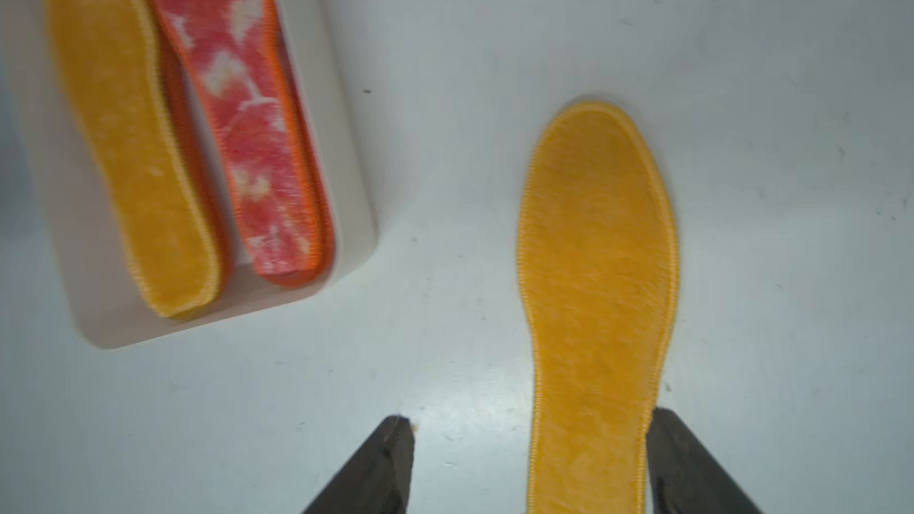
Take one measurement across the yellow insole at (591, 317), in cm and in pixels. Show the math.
Actual span ~ 7.0 cm
Opposite edges: (528, 317), (673, 317)
Span in the image = 673 - 528 = 145 px
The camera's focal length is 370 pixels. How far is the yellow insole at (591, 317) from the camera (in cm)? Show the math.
Distance = focal length * actual span / span in the image = 370 * 7.0 / 145 = 17.9 cm
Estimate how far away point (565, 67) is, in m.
0.19
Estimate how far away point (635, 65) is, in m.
0.18
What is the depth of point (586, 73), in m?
0.19
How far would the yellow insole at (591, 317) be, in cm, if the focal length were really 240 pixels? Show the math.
Distance = focal length * actual span / span in the image = 240 * 7.0 / 145 = 11.6 cm
